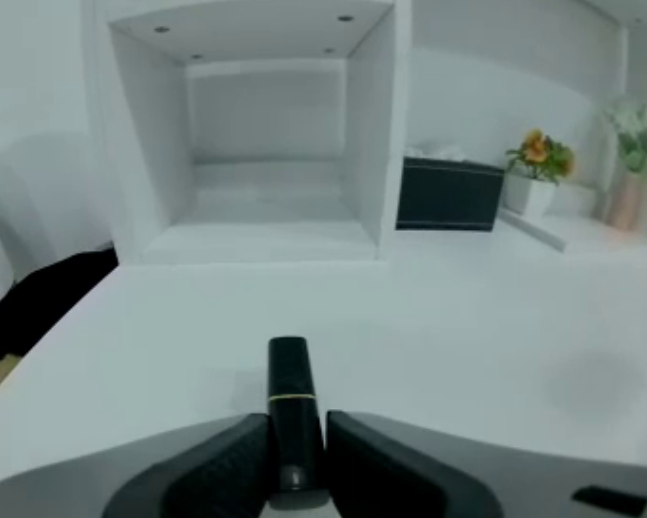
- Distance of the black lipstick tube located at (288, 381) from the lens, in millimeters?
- Its depth is about 110 millimeters.
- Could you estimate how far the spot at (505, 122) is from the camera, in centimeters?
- Its depth is about 48.8 centimeters.
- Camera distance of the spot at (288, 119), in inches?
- I'd estimate 17.8 inches.
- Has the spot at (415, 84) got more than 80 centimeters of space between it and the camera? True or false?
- false
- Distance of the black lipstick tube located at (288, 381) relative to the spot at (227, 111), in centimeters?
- About 45.8 centimeters, straight-line.
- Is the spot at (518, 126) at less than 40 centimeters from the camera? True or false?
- false
